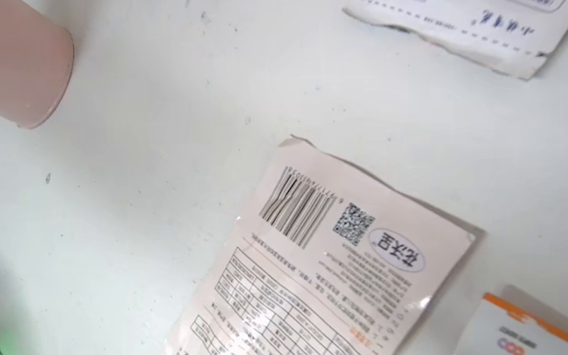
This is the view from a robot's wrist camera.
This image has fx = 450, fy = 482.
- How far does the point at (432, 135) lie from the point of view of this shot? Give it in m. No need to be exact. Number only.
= 0.22
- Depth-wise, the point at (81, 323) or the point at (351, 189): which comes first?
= point at (351, 189)
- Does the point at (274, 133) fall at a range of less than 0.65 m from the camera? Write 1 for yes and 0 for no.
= 1
